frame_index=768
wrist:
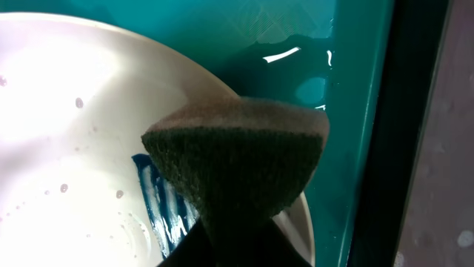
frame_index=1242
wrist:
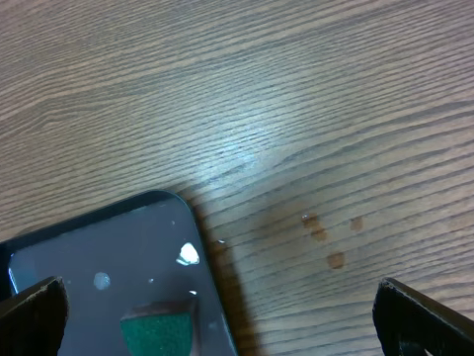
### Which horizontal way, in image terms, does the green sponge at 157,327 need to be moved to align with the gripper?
Right

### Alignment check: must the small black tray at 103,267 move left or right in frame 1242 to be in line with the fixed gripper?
Right

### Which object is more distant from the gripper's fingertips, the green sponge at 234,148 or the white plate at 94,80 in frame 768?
The white plate

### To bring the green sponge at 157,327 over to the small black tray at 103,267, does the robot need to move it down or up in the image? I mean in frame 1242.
Up

